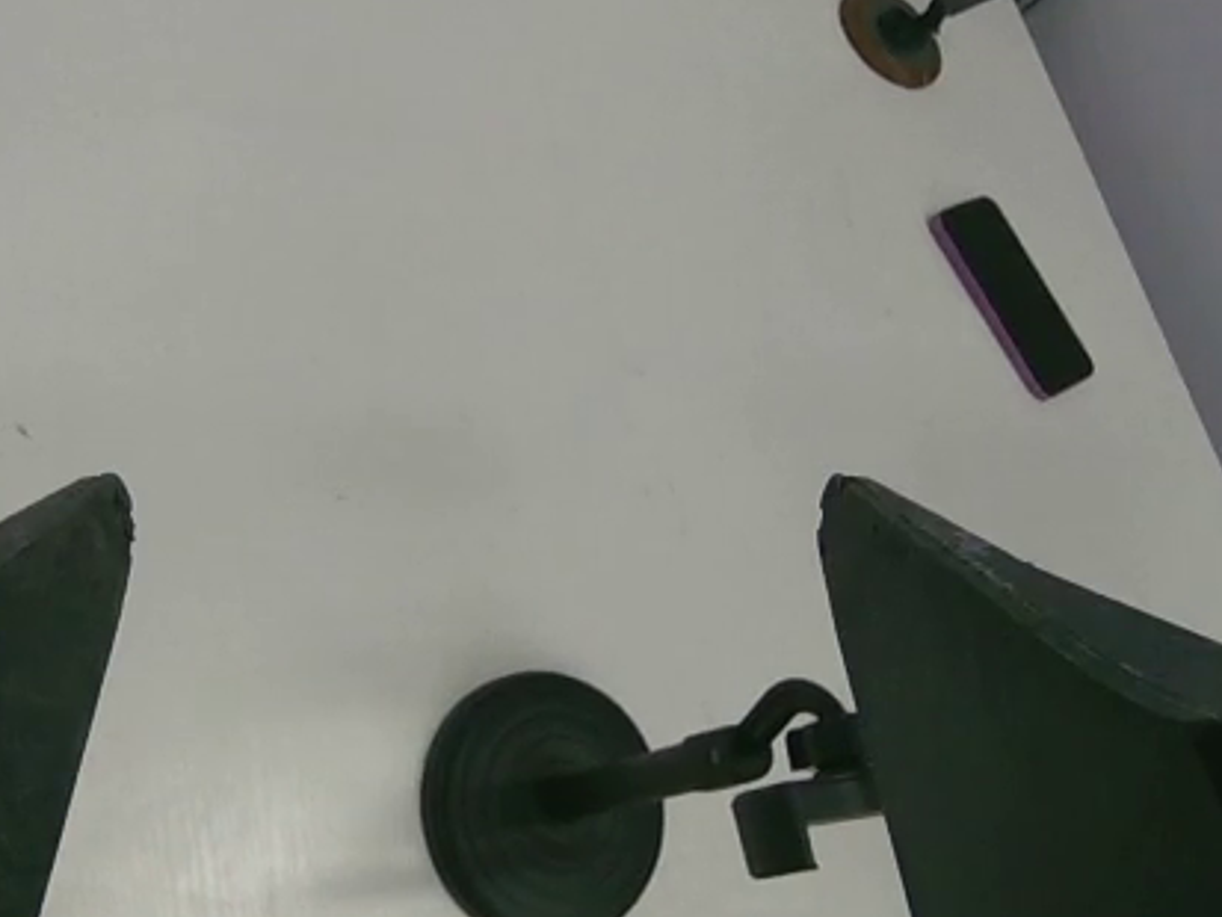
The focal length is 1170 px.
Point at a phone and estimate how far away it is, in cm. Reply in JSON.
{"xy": [974, 235], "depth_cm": 79.9}
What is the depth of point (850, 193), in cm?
77.0
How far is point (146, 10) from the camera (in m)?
0.587
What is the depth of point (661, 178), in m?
0.697
